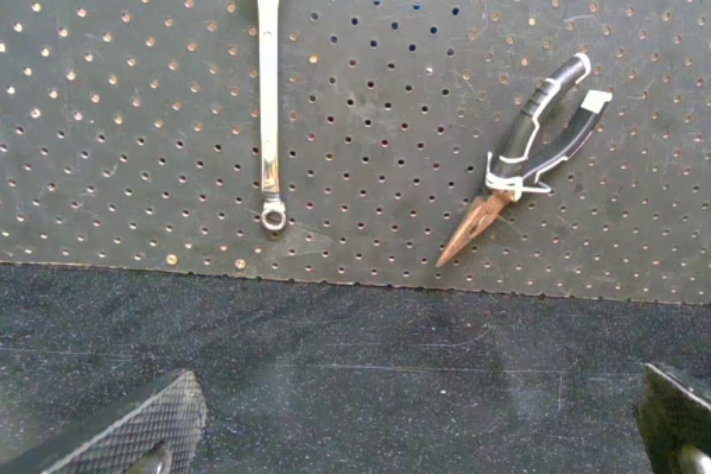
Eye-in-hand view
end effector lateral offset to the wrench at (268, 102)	4 inches left
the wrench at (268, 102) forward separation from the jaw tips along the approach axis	9 inches
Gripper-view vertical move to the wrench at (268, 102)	up
